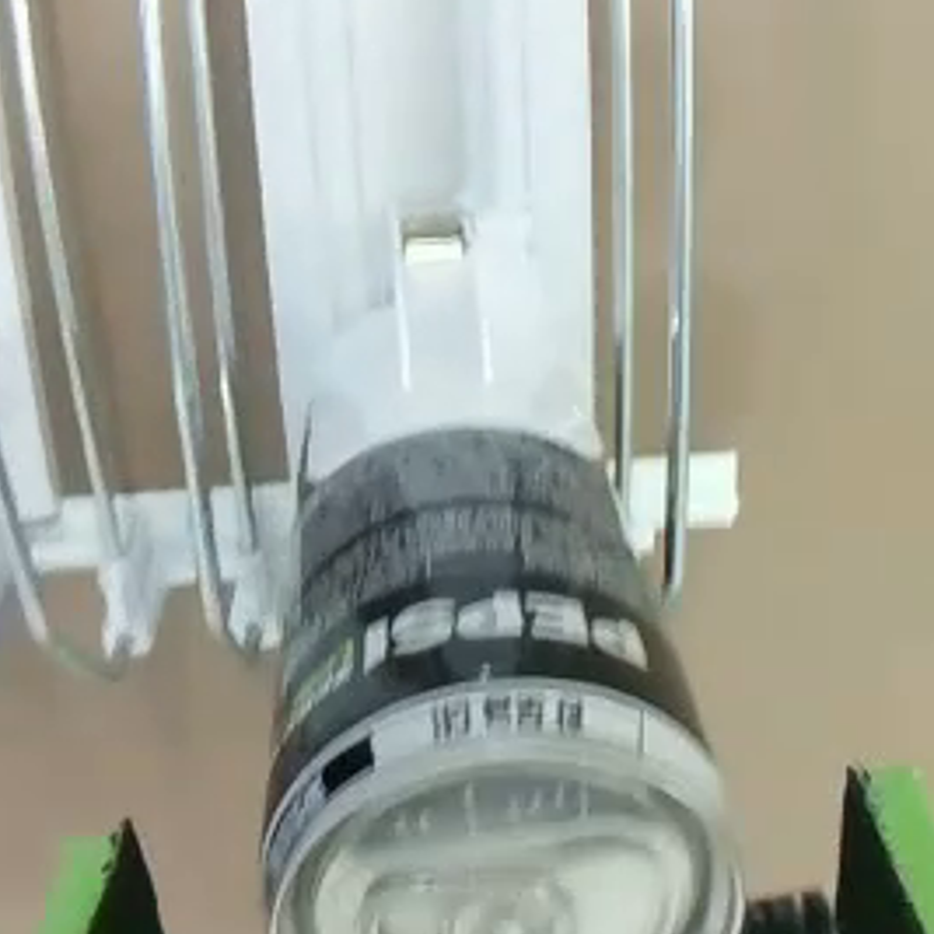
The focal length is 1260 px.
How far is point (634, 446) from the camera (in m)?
0.276
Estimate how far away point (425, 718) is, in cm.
13.1
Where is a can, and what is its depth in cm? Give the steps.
Pixel: (501, 869)
Edge pixels: (274, 753), (708, 753)
Apparent size = 708 - 274 = 434 px
Real size: about 5.0 cm
Distance = focal length * real size / apparent size = 1260 * 5.0 / 434 = 14.5 cm
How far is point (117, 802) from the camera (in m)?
0.308
